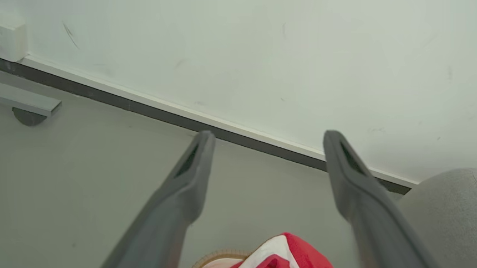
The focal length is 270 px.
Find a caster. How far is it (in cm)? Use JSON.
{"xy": [29, 118], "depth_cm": 60.3}
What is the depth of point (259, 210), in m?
0.685
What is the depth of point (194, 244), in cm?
56.1
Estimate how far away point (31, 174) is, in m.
0.540
